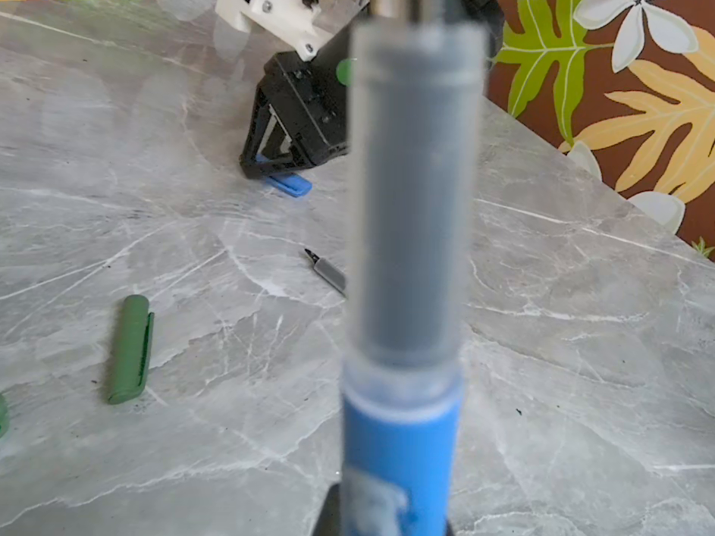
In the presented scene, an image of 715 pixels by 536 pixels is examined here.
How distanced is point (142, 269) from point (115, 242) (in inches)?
1.00

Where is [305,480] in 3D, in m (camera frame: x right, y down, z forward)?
(-0.026, 0.100, 0.269)

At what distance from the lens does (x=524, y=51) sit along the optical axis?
0.671 meters

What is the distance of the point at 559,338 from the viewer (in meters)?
0.402

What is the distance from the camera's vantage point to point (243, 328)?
314 millimetres

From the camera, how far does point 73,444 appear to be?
0.246m

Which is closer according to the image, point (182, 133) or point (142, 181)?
point (142, 181)

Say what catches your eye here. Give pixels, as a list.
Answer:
- blue pen (397, 487)

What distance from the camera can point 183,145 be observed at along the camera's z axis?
16.00 inches

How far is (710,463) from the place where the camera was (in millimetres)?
367

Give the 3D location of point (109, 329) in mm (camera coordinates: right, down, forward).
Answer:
(-134, 30, 287)

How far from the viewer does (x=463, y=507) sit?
286 millimetres

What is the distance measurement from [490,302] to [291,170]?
0.182m

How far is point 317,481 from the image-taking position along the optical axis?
10.66 inches

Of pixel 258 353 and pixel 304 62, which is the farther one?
pixel 304 62

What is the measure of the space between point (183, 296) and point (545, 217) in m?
0.366

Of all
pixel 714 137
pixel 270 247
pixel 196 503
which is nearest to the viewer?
pixel 196 503

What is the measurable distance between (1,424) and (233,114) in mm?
296
